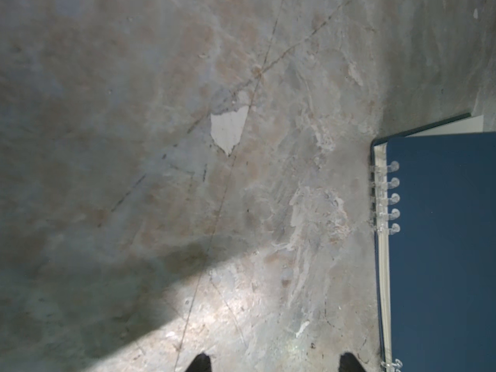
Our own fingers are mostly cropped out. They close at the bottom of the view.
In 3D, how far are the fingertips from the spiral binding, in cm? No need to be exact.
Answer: 12 cm
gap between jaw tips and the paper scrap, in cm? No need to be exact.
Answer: 9 cm
